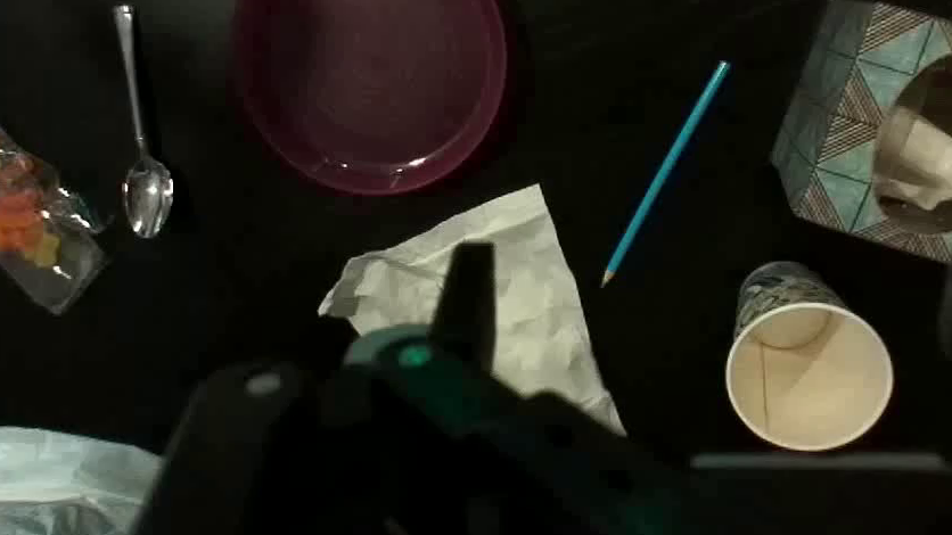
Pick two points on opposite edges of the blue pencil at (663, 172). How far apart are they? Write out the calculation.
Real size ≈ 17.0 cm
Edges: (601, 283), (726, 62)
Size in pixels = sqrt((726 - 601)^2 + (283 - 62)^2) = 254 px
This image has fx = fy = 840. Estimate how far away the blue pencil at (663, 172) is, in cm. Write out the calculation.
Distance = focal length * real size / size in pixels = 840 * 17.0 / 254 = 56.2 cm
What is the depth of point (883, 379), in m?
0.456
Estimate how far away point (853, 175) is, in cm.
41.2
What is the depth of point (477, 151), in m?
0.553
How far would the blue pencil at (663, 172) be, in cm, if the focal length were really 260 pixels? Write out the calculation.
Distance = focal length * real size / size in pixels = 260 * 17.0 / 254 = 17.4 cm
